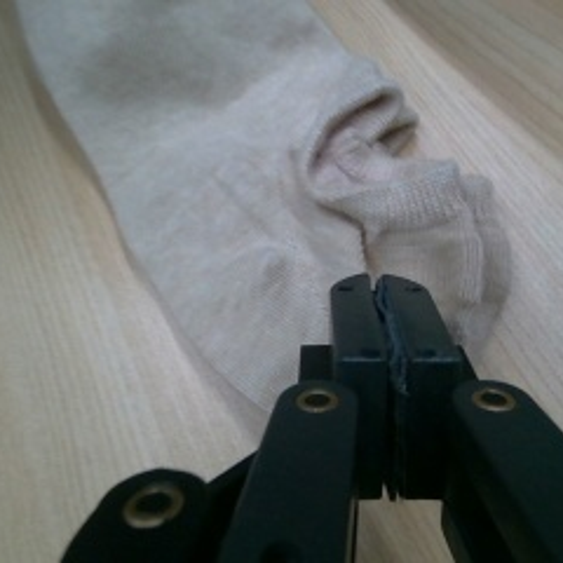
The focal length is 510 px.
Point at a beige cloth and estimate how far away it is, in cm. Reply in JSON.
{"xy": [240, 125], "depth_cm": 15.1}
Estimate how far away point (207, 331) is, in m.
0.128
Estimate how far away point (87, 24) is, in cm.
17.0
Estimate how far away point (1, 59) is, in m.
0.188
